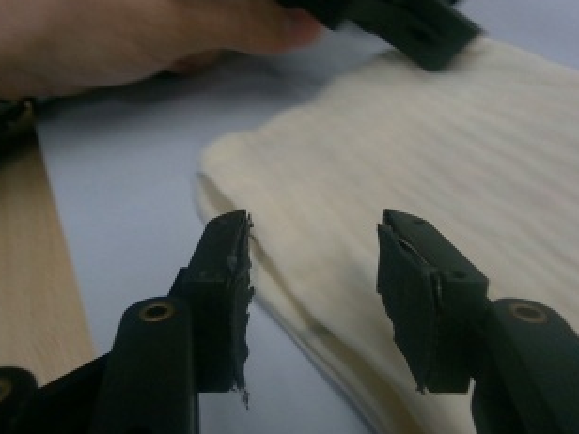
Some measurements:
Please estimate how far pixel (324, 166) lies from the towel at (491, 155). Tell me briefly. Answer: Roughly 6.3 cm in a straight line.
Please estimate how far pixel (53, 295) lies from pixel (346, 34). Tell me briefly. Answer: Roughly 18.1 cm in a straight line.
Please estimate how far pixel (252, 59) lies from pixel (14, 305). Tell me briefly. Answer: Roughly 15.5 cm in a straight line.
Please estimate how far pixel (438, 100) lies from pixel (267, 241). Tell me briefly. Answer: Roughly 10.0 cm in a straight line.
